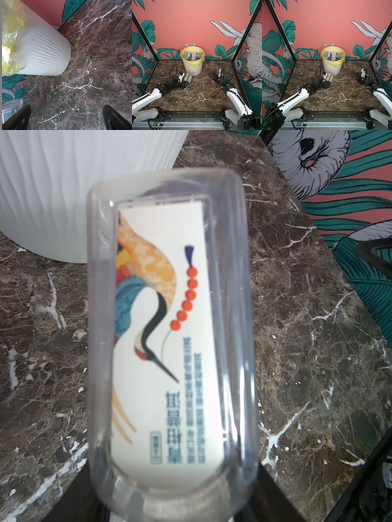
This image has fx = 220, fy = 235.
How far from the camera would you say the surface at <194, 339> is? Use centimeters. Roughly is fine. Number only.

6

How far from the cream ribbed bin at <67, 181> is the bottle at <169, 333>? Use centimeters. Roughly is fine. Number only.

18

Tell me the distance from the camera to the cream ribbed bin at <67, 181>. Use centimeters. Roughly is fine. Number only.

16

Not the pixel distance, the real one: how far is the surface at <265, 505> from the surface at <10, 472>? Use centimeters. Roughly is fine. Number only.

23

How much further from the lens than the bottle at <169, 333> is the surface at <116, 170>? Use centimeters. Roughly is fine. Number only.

11

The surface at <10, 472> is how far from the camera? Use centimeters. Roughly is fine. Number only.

18

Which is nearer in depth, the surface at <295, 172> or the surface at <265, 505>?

surface at <265, 505>

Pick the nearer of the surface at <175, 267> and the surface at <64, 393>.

surface at <175, 267>

